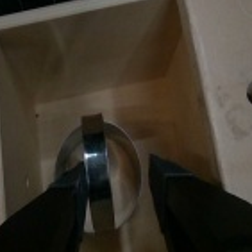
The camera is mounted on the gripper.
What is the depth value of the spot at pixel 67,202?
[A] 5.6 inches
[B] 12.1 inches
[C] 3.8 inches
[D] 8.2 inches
[C]
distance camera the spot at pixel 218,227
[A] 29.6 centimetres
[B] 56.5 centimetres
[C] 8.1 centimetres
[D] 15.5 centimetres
[C]
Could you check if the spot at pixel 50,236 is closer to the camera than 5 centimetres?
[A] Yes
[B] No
[B]
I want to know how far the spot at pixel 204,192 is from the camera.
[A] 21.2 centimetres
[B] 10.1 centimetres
[B]
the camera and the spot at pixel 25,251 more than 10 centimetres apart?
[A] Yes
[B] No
[B]
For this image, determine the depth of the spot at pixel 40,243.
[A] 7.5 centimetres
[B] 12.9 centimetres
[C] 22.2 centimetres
[A]
